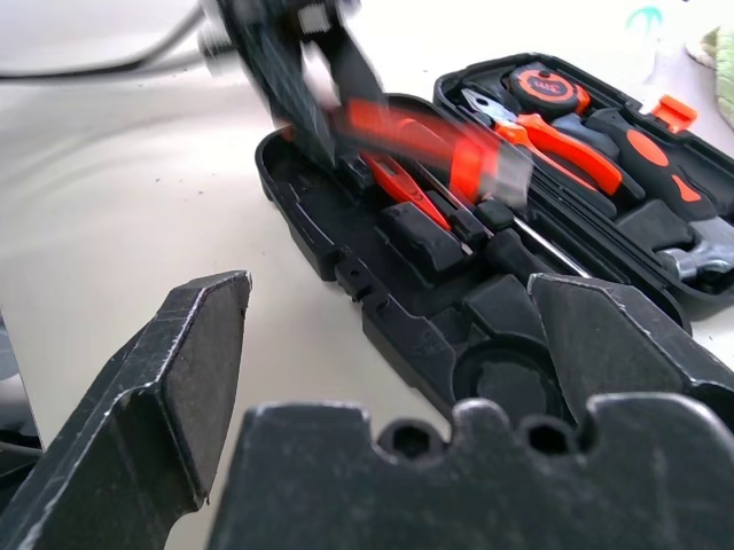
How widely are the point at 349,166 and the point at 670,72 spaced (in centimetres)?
34.4

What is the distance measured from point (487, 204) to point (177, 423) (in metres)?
0.23

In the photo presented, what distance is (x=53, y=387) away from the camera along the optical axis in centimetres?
20.1

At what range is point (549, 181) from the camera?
26.9 centimetres

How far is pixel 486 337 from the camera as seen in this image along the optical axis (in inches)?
8.42

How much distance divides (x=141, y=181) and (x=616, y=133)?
318 mm

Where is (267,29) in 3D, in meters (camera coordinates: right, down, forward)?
(-0.038, -0.099, 0.183)

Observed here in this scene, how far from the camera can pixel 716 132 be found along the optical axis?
367 millimetres

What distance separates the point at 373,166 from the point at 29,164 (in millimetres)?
221

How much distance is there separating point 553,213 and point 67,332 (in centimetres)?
26.4

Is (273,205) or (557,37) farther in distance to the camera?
(557,37)

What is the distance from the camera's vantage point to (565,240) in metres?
0.25

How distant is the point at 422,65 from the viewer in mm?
368

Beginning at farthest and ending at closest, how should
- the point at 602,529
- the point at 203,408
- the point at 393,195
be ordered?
the point at 393,195 → the point at 203,408 → the point at 602,529

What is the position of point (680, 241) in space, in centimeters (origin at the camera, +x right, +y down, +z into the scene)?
(18.5, -1.9, 25.9)

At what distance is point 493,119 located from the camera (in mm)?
313

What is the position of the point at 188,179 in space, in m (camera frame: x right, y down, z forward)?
(-0.110, -0.061, 0.289)

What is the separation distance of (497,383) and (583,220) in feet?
0.37

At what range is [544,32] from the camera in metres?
0.42

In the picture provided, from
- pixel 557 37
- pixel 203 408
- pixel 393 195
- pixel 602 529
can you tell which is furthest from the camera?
pixel 557 37

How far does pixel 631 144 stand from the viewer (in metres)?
0.30

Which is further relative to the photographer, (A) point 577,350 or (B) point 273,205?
(B) point 273,205
